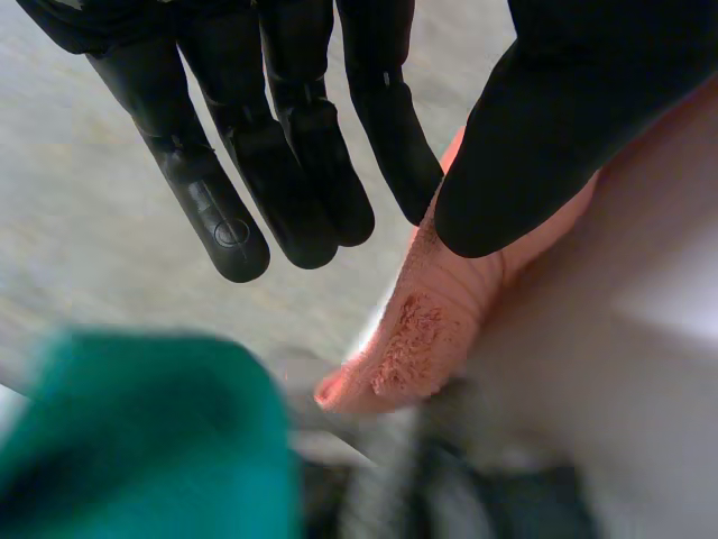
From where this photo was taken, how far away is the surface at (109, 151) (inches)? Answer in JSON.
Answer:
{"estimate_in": 20.5}
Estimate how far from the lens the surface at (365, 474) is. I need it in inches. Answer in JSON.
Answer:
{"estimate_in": 6.5}
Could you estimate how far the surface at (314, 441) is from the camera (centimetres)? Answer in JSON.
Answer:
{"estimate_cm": 19.0}
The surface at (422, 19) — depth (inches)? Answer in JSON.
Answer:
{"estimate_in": 22.2}
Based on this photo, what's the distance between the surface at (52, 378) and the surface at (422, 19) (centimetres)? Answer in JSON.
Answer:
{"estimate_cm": 59.8}
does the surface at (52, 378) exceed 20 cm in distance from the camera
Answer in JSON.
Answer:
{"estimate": false}
